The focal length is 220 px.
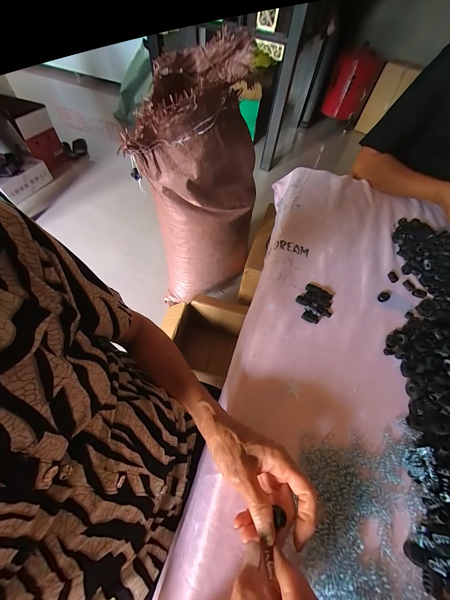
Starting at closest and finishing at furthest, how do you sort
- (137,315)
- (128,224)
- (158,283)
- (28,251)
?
(28,251)
(137,315)
(158,283)
(128,224)

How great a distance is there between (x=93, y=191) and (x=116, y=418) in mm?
1479

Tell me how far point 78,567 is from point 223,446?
8.22 inches

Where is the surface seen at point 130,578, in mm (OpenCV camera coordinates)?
(-127, 372, 298)

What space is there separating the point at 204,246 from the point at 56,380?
1.916 feet

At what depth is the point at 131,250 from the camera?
1160mm

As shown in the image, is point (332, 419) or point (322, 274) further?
point (322, 274)

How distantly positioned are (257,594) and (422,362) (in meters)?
0.36

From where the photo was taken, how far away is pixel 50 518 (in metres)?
0.22

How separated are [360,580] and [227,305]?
672 mm

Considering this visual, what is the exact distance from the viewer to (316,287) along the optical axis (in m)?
0.43

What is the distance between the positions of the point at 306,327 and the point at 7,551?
41.5cm

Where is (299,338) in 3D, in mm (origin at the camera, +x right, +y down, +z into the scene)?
(123, 64, 367)

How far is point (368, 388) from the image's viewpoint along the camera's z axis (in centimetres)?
33.9

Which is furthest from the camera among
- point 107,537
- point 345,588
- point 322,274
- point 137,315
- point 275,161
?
point 275,161

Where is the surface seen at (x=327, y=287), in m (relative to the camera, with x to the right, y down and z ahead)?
(0.200, -0.024, 0.437)

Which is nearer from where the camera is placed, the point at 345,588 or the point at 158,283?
the point at 345,588

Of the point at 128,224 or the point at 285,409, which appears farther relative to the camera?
the point at 128,224

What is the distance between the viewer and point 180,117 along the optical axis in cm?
38.2

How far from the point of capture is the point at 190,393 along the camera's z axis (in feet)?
1.01

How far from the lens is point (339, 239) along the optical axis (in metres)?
0.53

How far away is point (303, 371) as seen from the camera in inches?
13.48

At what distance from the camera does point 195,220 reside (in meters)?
0.63
